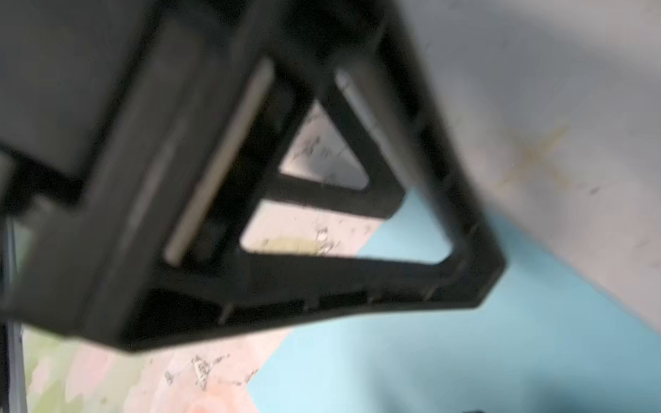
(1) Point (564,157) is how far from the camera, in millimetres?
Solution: The depth is 127 millimetres.
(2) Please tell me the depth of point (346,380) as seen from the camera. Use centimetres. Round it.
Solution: Its depth is about 14 centimetres.
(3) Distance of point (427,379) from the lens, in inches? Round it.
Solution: 5 inches or so.
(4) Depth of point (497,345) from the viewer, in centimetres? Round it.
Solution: About 12 centimetres from the camera.
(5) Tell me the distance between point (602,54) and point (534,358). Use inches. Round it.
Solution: My estimate is 4 inches.
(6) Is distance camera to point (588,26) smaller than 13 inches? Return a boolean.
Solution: True
